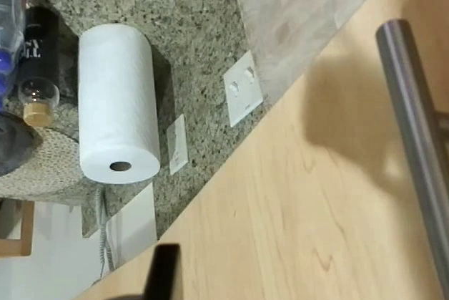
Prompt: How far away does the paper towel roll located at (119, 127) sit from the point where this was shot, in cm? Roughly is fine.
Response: 97

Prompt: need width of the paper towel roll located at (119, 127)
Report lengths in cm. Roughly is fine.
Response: 15

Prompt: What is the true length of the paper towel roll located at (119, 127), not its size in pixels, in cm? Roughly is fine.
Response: 32

